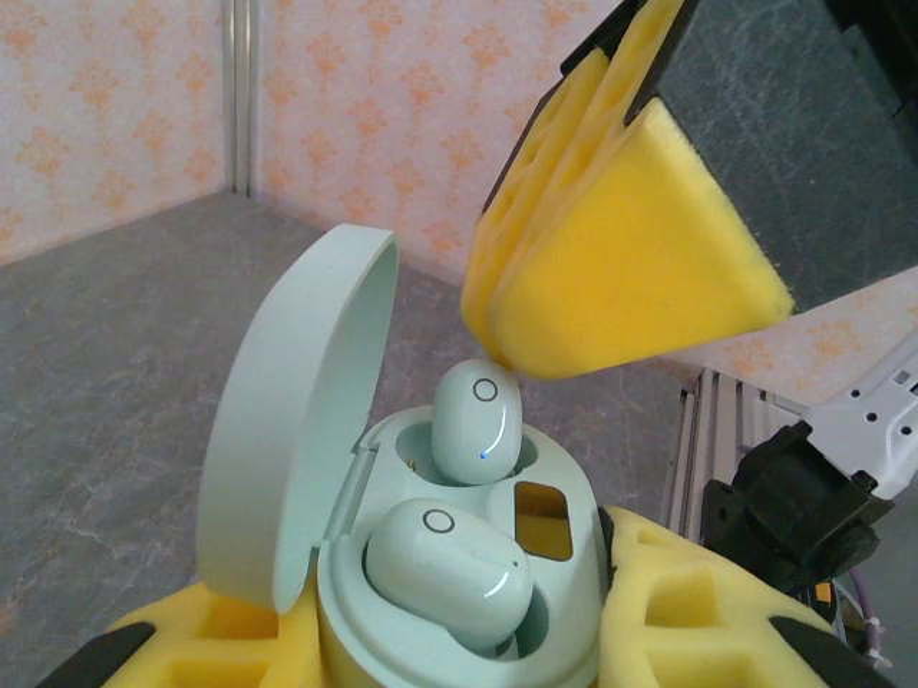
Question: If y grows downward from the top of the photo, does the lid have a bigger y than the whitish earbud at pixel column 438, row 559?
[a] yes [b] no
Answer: b

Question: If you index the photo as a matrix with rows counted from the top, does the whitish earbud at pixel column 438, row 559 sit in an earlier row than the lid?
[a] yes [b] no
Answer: b

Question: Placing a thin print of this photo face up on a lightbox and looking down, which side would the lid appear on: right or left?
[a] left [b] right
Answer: a

